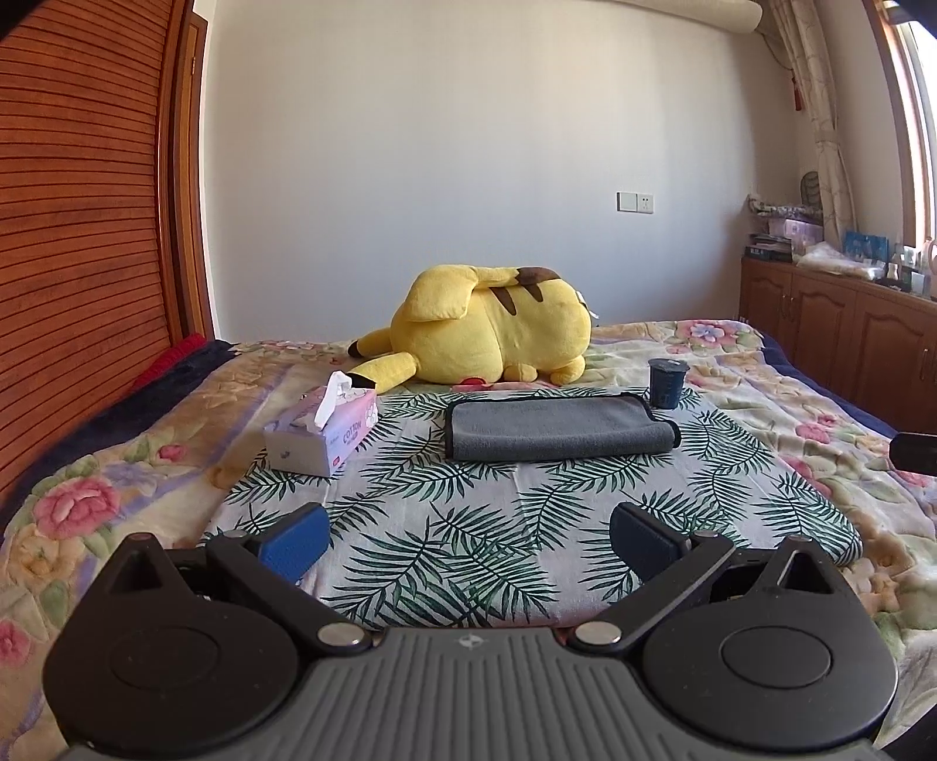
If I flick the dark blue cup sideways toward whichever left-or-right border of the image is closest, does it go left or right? Right.
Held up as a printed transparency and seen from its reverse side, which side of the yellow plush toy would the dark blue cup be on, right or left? Left.
